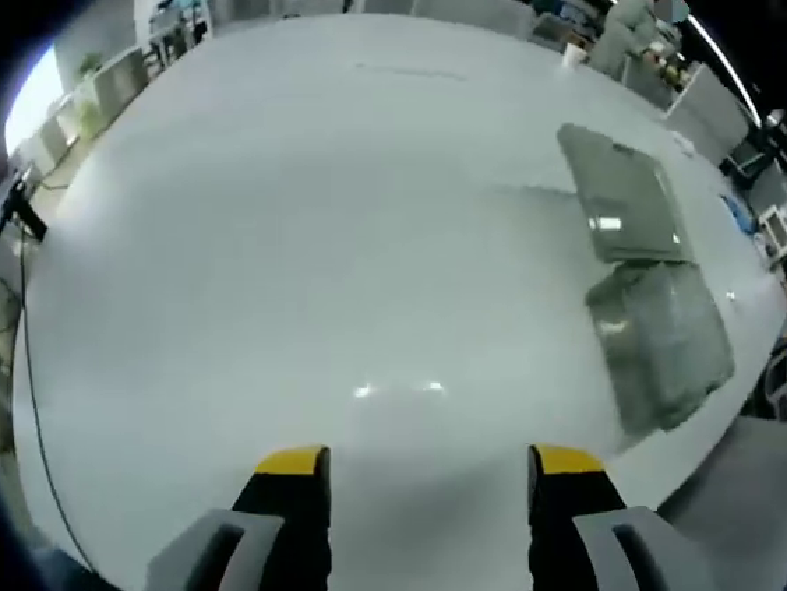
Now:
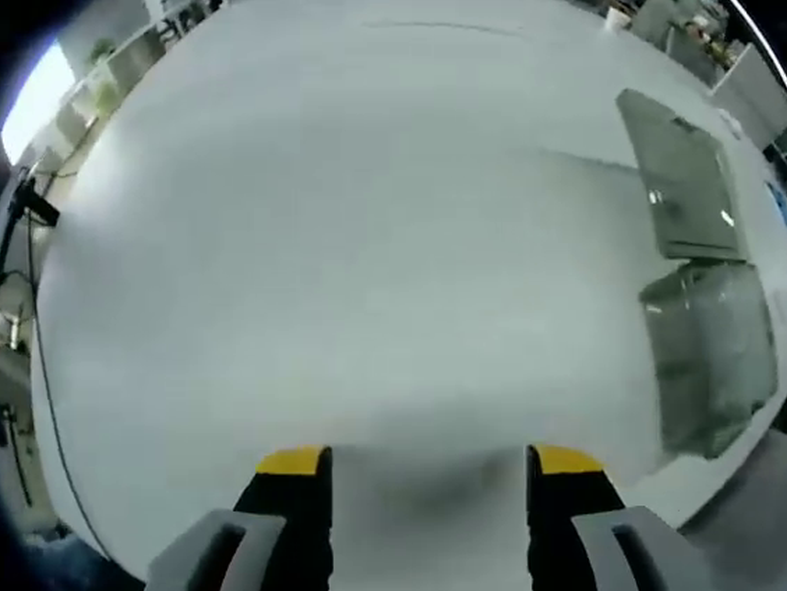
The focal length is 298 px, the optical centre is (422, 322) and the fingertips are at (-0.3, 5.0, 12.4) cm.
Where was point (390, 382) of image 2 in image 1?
[371, 388]
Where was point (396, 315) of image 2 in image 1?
[372, 327]
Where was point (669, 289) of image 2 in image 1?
[609, 291]
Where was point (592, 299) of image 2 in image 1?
[538, 303]
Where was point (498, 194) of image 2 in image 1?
[454, 220]
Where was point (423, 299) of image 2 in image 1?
[394, 311]
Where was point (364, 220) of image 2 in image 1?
[340, 246]
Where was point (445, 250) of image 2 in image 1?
[411, 269]
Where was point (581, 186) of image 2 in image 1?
[525, 208]
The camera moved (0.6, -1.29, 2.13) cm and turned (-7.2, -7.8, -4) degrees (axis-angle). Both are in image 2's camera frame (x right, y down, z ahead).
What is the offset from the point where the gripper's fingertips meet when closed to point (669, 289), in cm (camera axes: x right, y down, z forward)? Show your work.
In image 1: (609, 291)
Lens distortion: too large to triangulate
Depth ~ 14.3 cm
Right of the camera ~ 16.1 cm
Down from the camera ~ -2.1 cm
Offset = (right, down, depth) - fingertips = (16.1, -2.1, 14.3) - (-0.3, 5.0, 12.4) = (16.4, -7.1, 1.9) cm
Between the fingers? no
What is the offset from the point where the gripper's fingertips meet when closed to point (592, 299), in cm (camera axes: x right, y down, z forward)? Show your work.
In image 1: (538, 303)
Lens distortion: too large to triangulate
Depth ~ 15.4 cm
Right of the camera ~ 10.0 cm
Down from the camera ~ -1.4 cm
Offset = (right, down, depth) - fingertips = (10.0, -1.4, 15.4) - (-0.3, 5.0, 12.4) = (10.3, -6.4, 3.0) cm
Between the fingers? no
